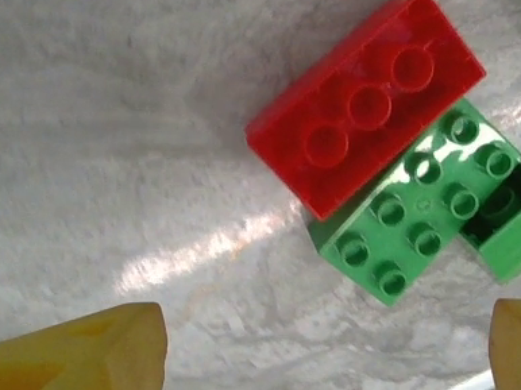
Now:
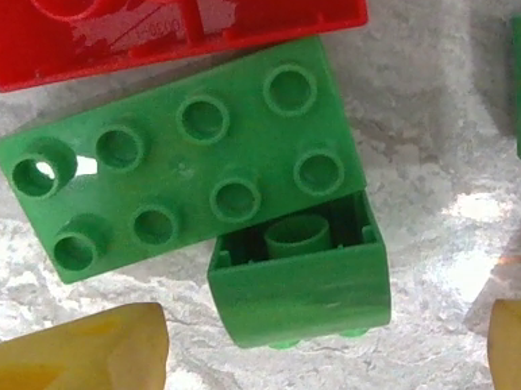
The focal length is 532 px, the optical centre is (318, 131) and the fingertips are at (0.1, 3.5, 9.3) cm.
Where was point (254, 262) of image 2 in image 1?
[493, 234]
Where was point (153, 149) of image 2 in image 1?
[407, 203]
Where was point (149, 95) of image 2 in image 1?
[391, 177]
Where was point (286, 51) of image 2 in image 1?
[451, 111]
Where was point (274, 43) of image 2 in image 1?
[444, 112]
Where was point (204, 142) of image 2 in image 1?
[433, 183]
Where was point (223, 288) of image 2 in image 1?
[488, 256]
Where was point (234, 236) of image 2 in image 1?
[467, 226]
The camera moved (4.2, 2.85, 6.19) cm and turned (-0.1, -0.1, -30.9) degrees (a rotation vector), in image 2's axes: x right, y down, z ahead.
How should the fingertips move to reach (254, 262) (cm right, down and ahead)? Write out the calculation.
Same point in image 1: (493, 234)
Lens distortion: small
With the camera's turn undone = (493, 234) rotated by (0.1, 0.1, 30.9) degrees = (416, 309)
Parallax in x = 416 − 254 = 162 px
Pixels from centre = 416 − 318 = 98 px
Depth = (focal length × move right − pixels from centre × move ahead) ÷ parallax = (532 × 4.2 − 98 × 6.19) ÷ 162 = (2234.4 − 606.62) ÷ 162 = 1627.78 ÷ 162 = 10.0 cm
Right of the camera = (x − centre x) × depth ÷ focal length = (254 − 318) × 10.0 ÷ 532 = -1.2 cm
Down from the camera = (y − centre y) × depth ÷ focal length = (262 − 131) × 10.0 ÷ 532 = 2.5 cm
From the fingertips = (right, down, depth) − fingertips = (-1.2, 2.5, 10.0) − (0.1, 3.5, 9.3) = (-1.3, -1.0, 0.7) cm
Between the fingers? maybe
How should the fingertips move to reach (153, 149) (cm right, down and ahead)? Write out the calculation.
Same point in image 1: (407, 203)
Lens distortion: small
With the camera's turn undone = (407, 203) rotated by (0.1, 0.1, 30.9) degrees = (359, 238)
Parallax in x = 359 − 153 = 206 px
Pixels from centre = 359 − 318 = 41 px
Depth = (focal length × move right − pixels from centre × move ahead) ÷ parallax = (532 × 4.2 − 41 × 6.19) ÷ 206 = (2234.4 − 253.79) ÷ 206 = 1980.61 ÷ 206 = 9.6 cm
Right of the camera = (x − centre x) × depth ÷ focal length = (153 − 318) × 9.6 ÷ 532 = -3.0 cm
Down from the camera = (y − centre y) × depth ÷ focal length = (149 − 131) × 9.6 ÷ 532 = 0.3 cm
From the fingertips = (right, down, depth) − fingertips = (-3.0, 0.3, 9.6) − (0.1, 3.5, 9.3) = (-3.1, -3.2, 0.3) cm
Between the fingers? no
